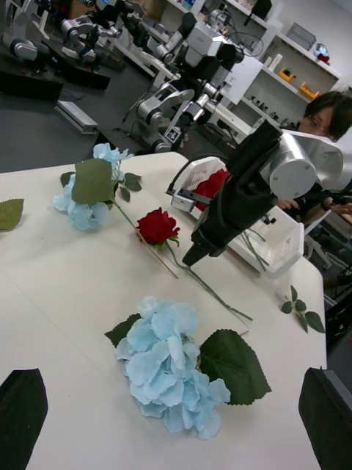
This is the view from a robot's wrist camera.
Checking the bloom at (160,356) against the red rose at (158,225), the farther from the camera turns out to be the red rose.
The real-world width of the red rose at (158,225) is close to 7.2 cm.
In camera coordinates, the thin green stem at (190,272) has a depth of 60.8 cm.
